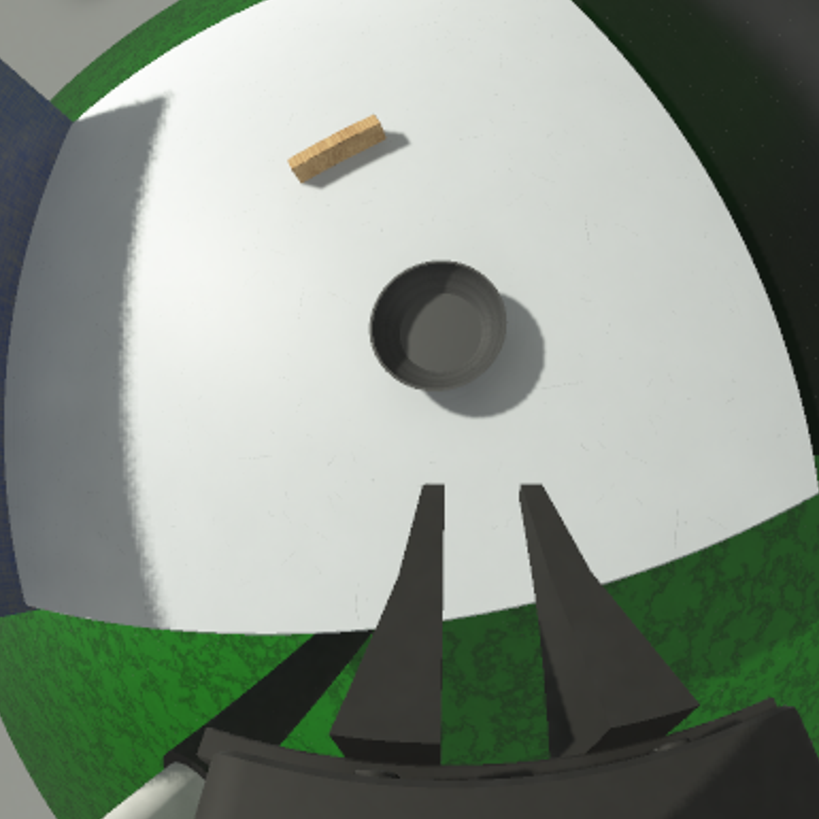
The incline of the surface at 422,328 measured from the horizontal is 0 degrees.
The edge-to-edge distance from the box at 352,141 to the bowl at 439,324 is 162 mm.
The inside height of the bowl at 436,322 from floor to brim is 21 mm.
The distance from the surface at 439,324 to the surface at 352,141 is 206 mm.
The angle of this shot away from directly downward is 14 degrees.
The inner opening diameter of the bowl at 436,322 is 94 mm.
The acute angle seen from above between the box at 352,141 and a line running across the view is 26 degrees.
